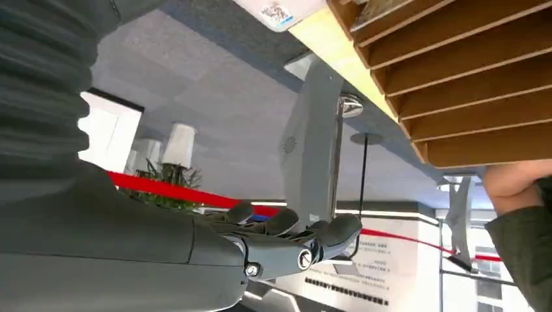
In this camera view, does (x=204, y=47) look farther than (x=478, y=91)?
Yes

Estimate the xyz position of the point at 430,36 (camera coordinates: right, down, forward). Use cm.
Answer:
(9.9, -7.8, 17.9)

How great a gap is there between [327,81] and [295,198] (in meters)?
0.649

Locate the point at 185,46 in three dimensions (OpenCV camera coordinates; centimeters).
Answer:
(-53.3, -65.6, 164.7)

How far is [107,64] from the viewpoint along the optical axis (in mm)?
1953

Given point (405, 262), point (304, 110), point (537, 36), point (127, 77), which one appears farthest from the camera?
point (405, 262)

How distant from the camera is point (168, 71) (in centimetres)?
195.2

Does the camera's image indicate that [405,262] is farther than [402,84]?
Yes

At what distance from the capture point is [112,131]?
2538mm

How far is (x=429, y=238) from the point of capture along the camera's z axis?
5332mm

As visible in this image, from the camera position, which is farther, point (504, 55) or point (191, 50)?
point (191, 50)

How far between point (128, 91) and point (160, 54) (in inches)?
31.08

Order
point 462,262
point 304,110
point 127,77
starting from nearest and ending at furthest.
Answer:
point 304,110 → point 127,77 → point 462,262

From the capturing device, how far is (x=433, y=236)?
17.800ft

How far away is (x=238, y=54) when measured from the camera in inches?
65.44

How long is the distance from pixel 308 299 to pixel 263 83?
18.979 ft

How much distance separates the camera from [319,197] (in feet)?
4.518

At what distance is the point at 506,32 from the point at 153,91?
245.4cm

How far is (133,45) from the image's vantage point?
1.705 meters

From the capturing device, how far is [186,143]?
295.6 centimetres

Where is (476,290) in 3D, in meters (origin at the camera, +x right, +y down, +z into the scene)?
(3.700, 2.463, 5.149)

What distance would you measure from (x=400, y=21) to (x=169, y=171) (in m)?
2.942
